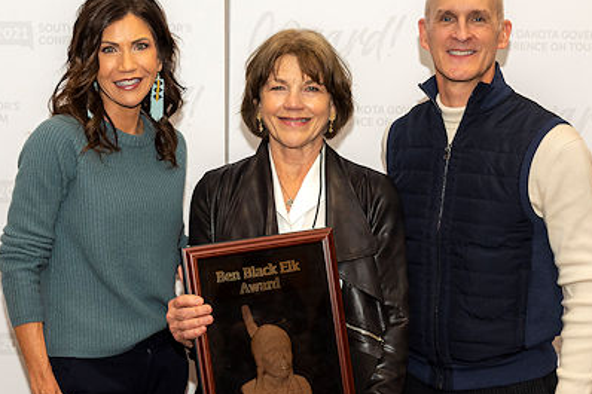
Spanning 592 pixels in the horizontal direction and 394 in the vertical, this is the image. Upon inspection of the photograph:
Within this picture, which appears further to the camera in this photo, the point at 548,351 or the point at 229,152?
the point at 229,152

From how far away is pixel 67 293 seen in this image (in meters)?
2.18

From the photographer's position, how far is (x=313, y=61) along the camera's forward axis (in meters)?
2.09

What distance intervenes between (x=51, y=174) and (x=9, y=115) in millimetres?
1162

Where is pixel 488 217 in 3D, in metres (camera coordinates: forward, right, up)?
(2.11, 0.51, -0.06)

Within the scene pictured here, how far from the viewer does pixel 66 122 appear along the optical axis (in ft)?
7.14

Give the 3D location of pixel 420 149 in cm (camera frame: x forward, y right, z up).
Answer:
(228, 35, 13)

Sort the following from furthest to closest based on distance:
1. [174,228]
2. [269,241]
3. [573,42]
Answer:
1. [573,42]
2. [174,228]
3. [269,241]

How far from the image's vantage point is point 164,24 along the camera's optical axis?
2.33 meters

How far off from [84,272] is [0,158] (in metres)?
1.18

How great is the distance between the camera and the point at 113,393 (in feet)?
7.19

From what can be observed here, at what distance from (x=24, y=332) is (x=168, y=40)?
0.93 meters

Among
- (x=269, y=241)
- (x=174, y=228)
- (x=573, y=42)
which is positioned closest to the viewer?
(x=269, y=241)

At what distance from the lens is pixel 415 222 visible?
7.33 feet

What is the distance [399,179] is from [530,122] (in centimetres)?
41

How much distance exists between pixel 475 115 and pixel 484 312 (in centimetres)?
53

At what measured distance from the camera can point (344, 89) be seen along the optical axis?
2.14 metres

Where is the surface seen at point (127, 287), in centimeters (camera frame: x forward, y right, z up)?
(222, -48, -26)

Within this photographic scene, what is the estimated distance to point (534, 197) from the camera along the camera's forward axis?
207 centimetres

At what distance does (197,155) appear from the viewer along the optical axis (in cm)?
317

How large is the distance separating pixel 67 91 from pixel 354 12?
1307mm

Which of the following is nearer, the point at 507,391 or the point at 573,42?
the point at 507,391

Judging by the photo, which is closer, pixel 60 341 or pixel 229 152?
pixel 60 341
